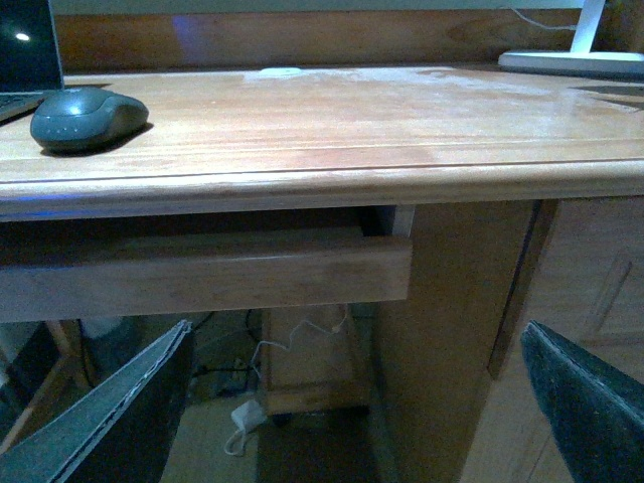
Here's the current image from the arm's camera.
Prompt: How long is the mouse in actual size, in inches?
Response: About 3.3 in.

